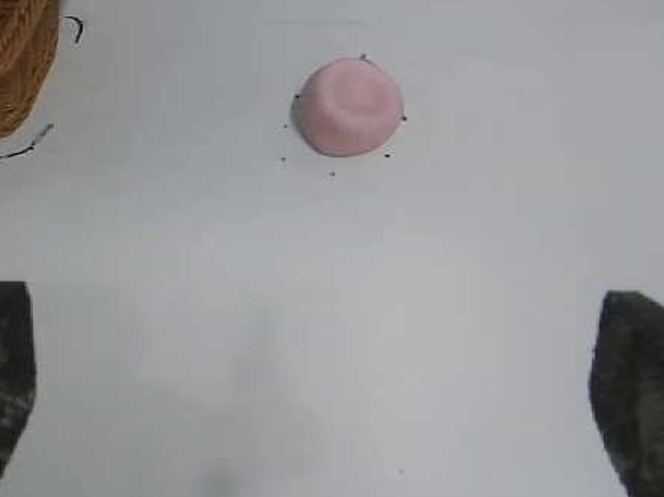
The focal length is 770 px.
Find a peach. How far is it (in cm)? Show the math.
Pixel: (349, 108)
Edges: (310, 146), (386, 71)
Apparent span = √((386 − 310)² + (146 − 71)²) = 107 px
Actual span ≈ 6.7 cm
Depth = focal length × actual span / apparent span = 770 × 6.7 / 107 = 48.2 cm
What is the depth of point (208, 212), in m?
0.459
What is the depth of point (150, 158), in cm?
49.1
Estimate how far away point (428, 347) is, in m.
0.391
